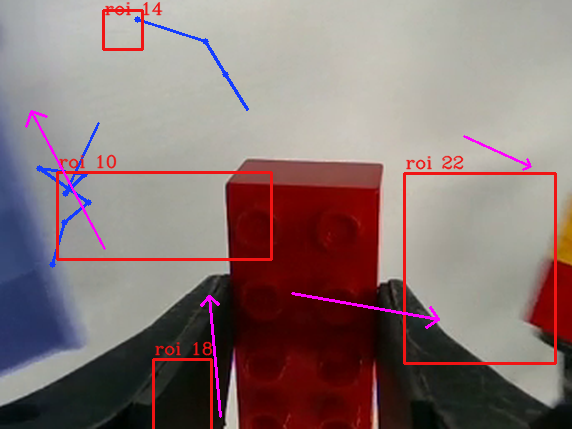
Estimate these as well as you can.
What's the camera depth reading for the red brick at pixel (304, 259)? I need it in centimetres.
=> Approximately 13.5 cm
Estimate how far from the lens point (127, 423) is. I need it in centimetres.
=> Approximately 7.3 cm
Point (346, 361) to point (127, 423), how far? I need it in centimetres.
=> Approximately 7.4 cm
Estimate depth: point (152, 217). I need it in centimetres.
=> Approximately 33.0 cm
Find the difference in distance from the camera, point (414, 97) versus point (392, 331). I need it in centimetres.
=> Approximately 29.5 cm
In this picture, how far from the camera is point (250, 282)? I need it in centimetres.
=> Approximately 13.8 cm
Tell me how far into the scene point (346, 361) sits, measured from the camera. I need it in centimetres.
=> Approximately 14.0 cm
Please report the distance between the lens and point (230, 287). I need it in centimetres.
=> Approximately 13.8 cm
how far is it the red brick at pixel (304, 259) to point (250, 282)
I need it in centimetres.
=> Approximately 1.2 cm
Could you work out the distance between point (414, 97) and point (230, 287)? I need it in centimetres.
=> Approximately 29.6 cm
